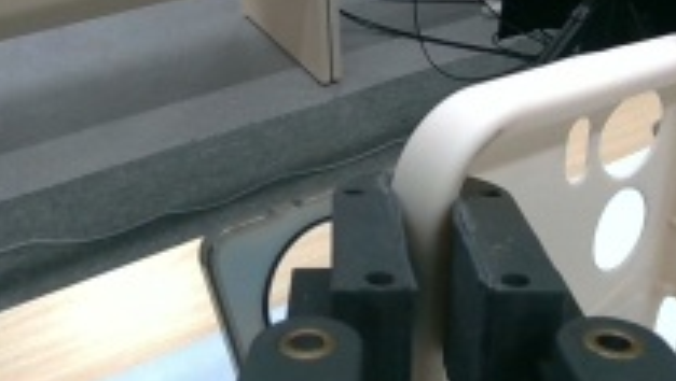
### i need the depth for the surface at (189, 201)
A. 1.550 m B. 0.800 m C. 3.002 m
A.

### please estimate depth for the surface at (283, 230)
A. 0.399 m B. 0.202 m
B.

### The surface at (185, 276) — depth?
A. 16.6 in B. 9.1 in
A.

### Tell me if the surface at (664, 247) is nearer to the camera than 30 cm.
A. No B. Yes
B.

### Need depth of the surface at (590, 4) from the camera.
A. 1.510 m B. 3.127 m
A.

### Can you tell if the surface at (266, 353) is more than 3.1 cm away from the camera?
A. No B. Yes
B.

